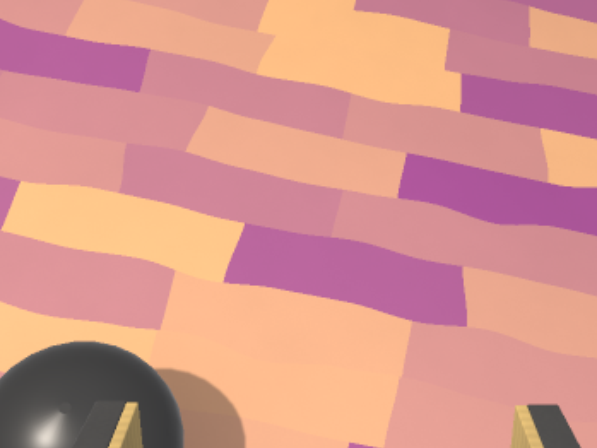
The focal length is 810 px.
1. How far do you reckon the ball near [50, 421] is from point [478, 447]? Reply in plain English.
Measured point to point, the ball near [50, 421] and point [478, 447] are 5.4in apart.
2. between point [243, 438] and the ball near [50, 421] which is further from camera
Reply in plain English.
In terms of distance to the camera, between point [243, 438] and the ball near [50, 421] the larger belongs to point [243, 438].
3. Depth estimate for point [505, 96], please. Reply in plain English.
In camera coordinates, point [505, 96] has a depth of 13.8in.
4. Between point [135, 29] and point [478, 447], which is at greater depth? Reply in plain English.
From the camera's viewpoint, the farther of point [135, 29] and point [478, 447] is point [135, 29].
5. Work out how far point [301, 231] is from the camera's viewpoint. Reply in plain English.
Seen from the camera, point [301, 231] lies at a depth of 11.9in.
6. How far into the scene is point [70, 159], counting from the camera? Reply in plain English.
The camera is separated from point [70, 159] by 12.2in.
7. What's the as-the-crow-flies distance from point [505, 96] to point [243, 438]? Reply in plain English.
Point [505, 96] and point [243, 438] are 7.4in apart.
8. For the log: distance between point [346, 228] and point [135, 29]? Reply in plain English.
The direct distance between point [346, 228] and point [135, 29] works out to 5.1in.
